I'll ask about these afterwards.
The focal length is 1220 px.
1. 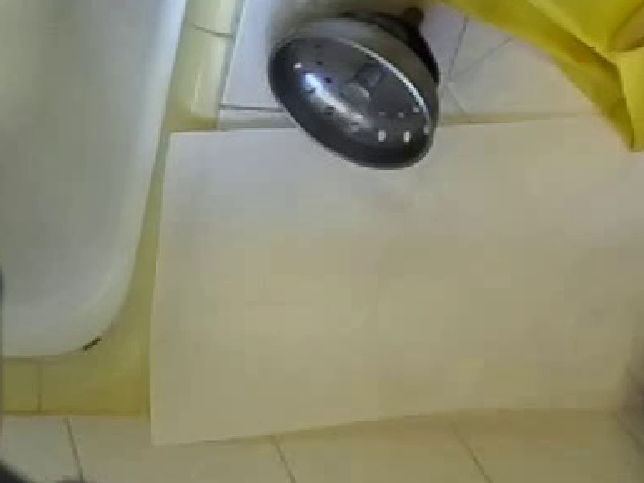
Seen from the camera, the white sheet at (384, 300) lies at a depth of 25.9 inches.
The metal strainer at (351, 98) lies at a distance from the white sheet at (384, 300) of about 5.7 inches.
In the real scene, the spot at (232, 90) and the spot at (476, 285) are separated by 7.4 inches, point to point.
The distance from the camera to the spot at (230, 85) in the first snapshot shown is 22.1 inches.
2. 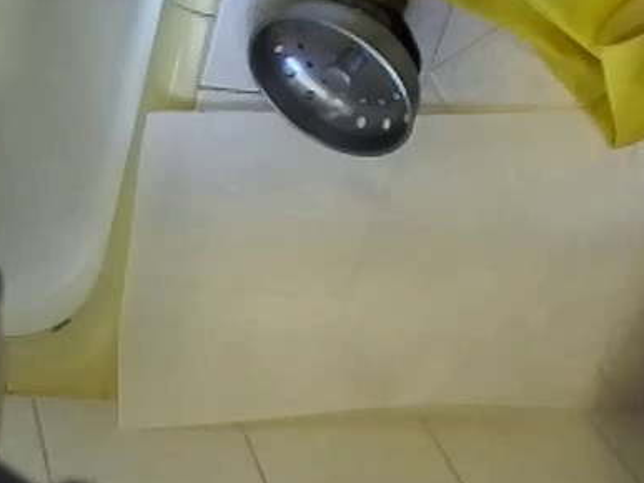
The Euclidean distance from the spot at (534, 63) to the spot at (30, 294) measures 10.7 inches.
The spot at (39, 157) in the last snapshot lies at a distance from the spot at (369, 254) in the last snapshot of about 7.1 inches.
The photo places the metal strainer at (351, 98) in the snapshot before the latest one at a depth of 21.6 inches.
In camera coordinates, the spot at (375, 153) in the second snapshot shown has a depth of 21.7 inches.
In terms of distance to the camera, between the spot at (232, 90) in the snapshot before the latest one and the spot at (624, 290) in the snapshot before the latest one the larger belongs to the spot at (624, 290) in the snapshot before the latest one.
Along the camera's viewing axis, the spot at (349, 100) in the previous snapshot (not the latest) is 21.6 inches out.
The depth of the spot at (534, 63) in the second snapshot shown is 23.8 inches.
